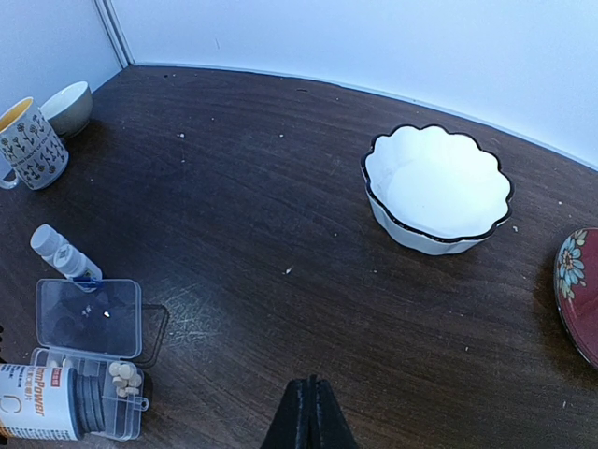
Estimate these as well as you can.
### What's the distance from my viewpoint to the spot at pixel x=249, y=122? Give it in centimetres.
39.6 cm

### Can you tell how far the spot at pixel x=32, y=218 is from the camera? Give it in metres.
0.335 m

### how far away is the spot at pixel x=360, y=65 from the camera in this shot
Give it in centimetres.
42.1 cm

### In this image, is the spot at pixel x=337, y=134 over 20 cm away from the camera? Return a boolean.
true

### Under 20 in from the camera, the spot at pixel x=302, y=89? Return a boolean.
true

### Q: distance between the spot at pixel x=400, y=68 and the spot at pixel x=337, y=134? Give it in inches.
5.9 in

